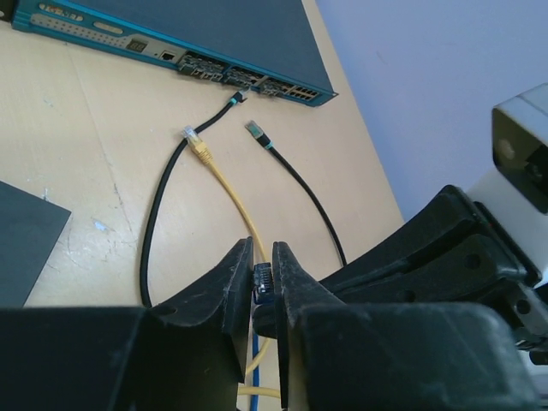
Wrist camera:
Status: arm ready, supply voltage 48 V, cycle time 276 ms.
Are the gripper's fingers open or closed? Nearly closed
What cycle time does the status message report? 276 ms
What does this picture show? A black robot gripper is over a light wooden table with several cables and a teal network switch on it.
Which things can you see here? Network switch, black, yellow and blue cables, dark flat panel, table, gripper
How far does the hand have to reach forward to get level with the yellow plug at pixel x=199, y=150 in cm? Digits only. 19.4
